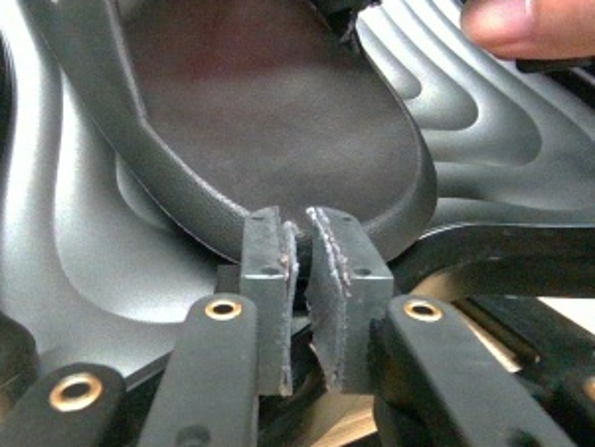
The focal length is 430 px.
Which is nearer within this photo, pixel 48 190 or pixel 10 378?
pixel 10 378

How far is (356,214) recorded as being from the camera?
0.099 metres

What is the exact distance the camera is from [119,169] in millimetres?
139

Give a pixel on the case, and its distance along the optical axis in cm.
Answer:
(528, 161), 18.9 cm

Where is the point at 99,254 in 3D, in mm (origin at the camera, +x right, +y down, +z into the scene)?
(-58, 9, 121)

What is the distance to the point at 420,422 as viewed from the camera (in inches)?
2.62

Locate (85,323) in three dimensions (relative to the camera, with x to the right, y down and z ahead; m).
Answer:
(-0.056, 0.027, 0.109)

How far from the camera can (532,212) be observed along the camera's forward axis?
0.161 metres

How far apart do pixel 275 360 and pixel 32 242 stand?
8.7 cm

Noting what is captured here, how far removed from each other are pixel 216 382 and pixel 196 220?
61 millimetres

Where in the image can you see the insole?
[271, 109]

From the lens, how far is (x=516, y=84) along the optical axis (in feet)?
0.735

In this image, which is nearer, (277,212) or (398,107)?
(277,212)

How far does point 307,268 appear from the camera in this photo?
93mm

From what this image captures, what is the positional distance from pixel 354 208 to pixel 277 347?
0.126 ft

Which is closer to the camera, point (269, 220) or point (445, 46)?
point (269, 220)

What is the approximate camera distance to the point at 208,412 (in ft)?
0.166

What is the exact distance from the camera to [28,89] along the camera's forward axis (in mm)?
150

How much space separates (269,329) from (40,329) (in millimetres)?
69
